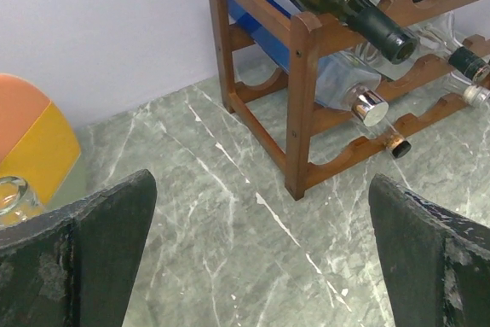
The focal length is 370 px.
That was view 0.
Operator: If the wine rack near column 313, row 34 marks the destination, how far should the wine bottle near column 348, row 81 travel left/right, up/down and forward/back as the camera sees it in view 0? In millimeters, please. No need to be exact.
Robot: Left 44 millimetres, up 32 millimetres, back 66 millimetres
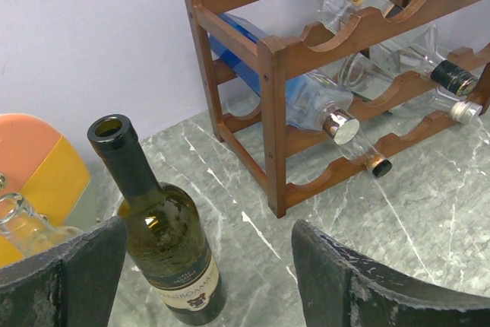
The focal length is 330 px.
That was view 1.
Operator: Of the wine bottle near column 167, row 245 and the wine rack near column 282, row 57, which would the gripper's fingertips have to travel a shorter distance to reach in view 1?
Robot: The wine bottle
